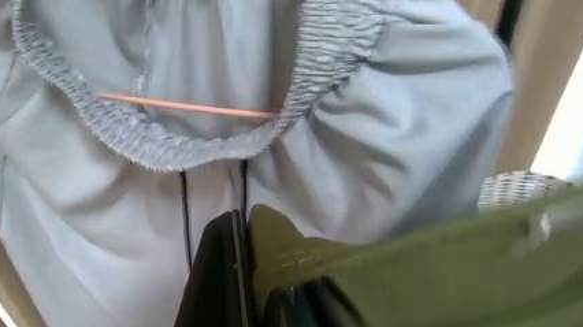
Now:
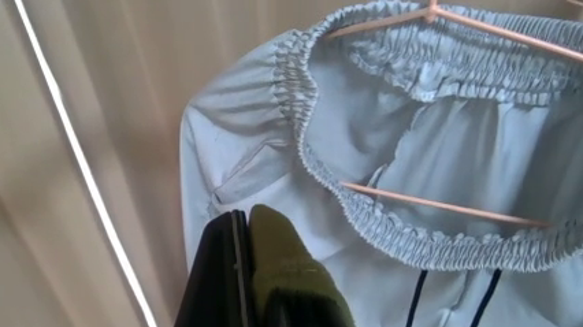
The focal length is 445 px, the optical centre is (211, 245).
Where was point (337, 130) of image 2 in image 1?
[99, 38]
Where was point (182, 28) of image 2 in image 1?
out of view
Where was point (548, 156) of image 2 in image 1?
[281, 38]
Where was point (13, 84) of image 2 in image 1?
out of view
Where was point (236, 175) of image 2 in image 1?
[3, 96]
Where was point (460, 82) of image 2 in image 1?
out of view
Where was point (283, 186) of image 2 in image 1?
[39, 103]
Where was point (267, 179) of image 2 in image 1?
[30, 98]
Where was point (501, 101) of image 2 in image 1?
out of view
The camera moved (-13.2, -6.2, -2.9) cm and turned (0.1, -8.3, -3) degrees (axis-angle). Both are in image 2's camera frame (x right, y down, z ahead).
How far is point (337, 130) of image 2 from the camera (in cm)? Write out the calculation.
In image 1: (99, 38)
Lens distortion: small
Corrected for the turn = (99, 38) rotated by (-0.1, 8.3, 3) degrees = (176, 40)
Parallax in x = 176 − 337 = -161 px
Pixels from centre = 176 − 211 = -35 px
Depth = (focal length × move right − pixels from centre × move ahead) / parallax = (445 × (-13.2) − (-35) × (-2.9)) / (-161) = (-5874 − 101.5) / (-161) = -5975.5 / (-161) = 37.1 cm
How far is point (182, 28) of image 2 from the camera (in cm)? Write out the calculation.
In image 1: out of view, so can't triangulate
Estimated depth ≈ 41.0 cm
